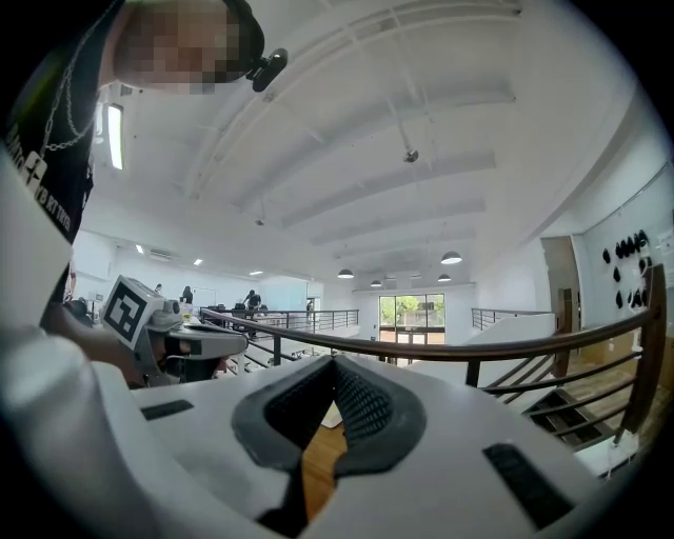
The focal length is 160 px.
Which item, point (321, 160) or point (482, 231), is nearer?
point (321, 160)

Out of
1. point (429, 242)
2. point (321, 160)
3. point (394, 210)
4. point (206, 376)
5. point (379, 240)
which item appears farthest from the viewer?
point (379, 240)

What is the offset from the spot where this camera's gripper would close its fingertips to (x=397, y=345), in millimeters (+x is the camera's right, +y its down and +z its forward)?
(328, 324, 664)

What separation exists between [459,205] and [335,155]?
11.300 ft

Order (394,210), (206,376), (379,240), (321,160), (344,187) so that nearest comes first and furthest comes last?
1. (206,376)
2. (321,160)
3. (344,187)
4. (394,210)
5. (379,240)

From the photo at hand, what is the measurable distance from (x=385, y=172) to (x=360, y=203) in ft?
3.58

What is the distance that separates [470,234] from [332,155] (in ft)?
16.02

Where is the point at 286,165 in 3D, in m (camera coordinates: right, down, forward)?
(-0.915, -2.003, 2.520)

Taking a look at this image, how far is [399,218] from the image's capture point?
4265 mm

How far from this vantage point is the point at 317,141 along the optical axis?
2.07 metres

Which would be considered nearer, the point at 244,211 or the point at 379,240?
the point at 244,211

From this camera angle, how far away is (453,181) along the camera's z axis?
104.87 inches

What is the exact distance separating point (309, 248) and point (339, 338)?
16.440 feet

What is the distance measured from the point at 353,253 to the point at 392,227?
6.637 ft

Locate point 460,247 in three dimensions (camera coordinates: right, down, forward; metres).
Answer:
(4.589, -0.989, 4.977)

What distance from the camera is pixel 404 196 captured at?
3.37 metres

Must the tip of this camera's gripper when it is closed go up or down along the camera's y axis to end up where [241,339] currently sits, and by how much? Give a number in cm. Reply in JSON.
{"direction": "down", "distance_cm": 3.7}

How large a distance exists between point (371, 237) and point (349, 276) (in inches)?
63.71

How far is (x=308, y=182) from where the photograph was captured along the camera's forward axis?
308.0cm

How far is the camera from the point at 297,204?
3.86 meters

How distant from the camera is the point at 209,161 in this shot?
180.5 cm

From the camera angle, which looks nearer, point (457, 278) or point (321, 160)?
point (321, 160)

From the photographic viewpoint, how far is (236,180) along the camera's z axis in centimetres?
265.0

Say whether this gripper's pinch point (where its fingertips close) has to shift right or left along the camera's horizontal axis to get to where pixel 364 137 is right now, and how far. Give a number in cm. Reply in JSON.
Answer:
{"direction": "right", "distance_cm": 40.5}

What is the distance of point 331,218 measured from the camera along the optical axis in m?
4.48

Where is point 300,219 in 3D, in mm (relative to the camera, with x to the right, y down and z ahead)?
(-1016, -1552, 4280)

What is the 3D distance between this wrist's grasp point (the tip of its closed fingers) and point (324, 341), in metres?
0.98
